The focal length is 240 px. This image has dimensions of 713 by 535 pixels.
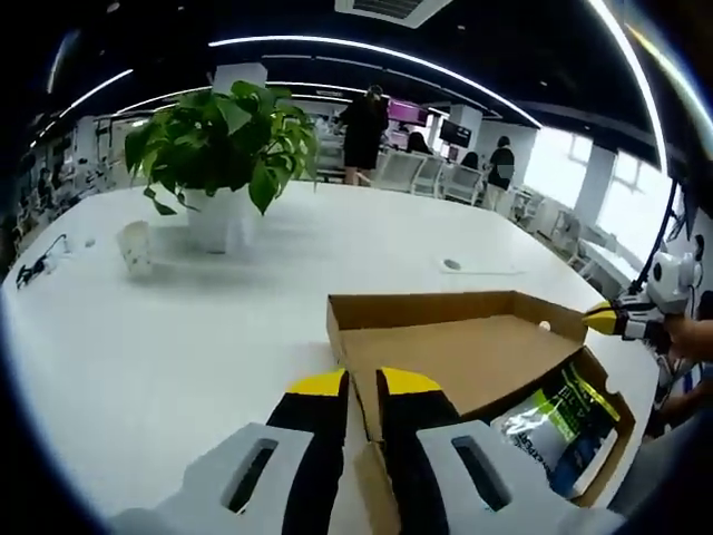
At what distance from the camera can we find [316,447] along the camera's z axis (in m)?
0.053

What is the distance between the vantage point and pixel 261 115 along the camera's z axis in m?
0.250

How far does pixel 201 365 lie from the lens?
0.196 metres

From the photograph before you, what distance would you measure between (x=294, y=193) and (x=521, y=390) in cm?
77.7

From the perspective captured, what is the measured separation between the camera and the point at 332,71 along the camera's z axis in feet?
14.077

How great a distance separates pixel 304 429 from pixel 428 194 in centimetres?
289.1

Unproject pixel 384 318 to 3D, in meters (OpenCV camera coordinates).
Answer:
(0.023, 0.060, 0.264)

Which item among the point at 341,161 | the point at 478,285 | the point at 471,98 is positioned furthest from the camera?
the point at 471,98

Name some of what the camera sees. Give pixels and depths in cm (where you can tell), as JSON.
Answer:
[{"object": "small cup", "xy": [135, 244]}, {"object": "packet", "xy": [552, 418]}, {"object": "potted plant", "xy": [217, 156], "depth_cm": 25.4}]

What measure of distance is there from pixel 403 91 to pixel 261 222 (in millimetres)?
6732

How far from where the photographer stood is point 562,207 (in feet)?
11.593

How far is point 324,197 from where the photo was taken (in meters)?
0.736

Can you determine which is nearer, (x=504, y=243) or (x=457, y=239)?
(x=457, y=239)

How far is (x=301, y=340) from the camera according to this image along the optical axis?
264 mm

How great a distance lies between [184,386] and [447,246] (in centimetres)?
59.8

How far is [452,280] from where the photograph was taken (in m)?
0.442

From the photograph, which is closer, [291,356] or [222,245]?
[291,356]

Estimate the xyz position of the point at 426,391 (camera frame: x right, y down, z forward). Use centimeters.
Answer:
(2.4, 5.1, 8.2)
